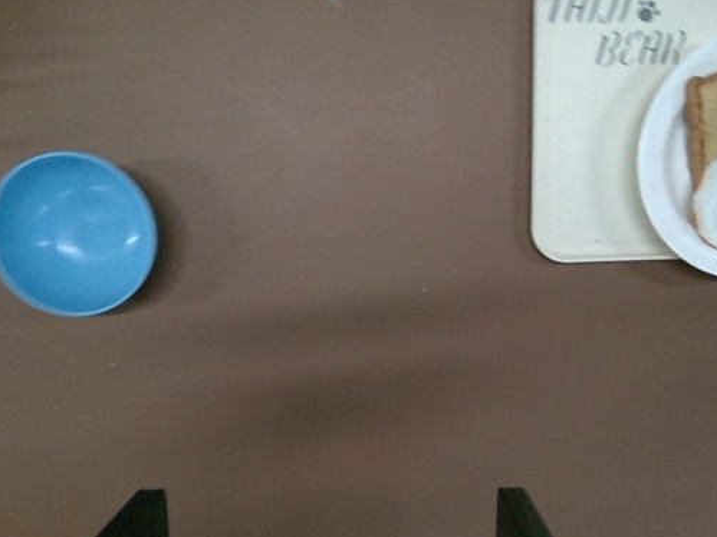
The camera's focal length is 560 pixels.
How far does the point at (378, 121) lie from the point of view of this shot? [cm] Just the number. 50.5
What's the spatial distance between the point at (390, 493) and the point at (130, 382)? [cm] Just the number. 27.4
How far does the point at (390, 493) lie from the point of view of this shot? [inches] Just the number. 21.5
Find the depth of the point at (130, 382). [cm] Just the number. 52.4
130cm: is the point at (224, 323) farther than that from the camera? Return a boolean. false
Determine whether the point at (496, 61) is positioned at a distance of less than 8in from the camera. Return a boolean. false
